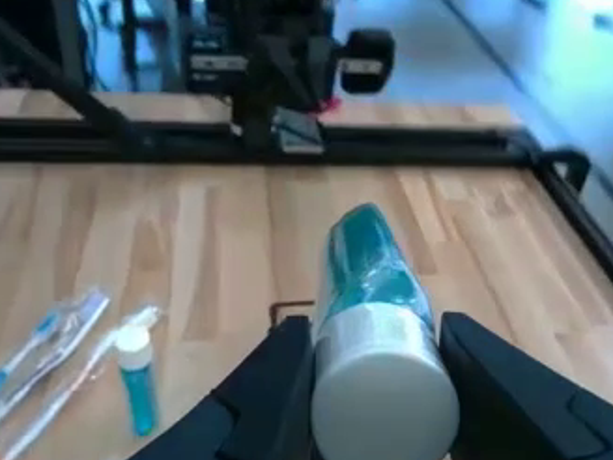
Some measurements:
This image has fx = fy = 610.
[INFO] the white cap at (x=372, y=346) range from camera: 3.4 inches
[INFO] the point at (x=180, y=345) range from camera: 20.4 inches
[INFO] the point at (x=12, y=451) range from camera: 16.6 inches
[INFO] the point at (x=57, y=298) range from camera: 21.6 inches
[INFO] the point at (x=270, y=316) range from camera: 21.7 inches
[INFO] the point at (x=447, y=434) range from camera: 3.5 inches
